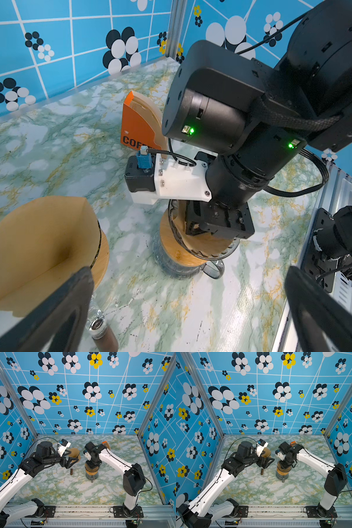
> Looking down the gripper's axis, how far ahead of the tips is the coffee filter @ (201, 244)?
~115 mm
> How far laterally do the gripper fingers have to travel to be aligned with the coffee filter @ (201, 244)?
Right by 20 mm
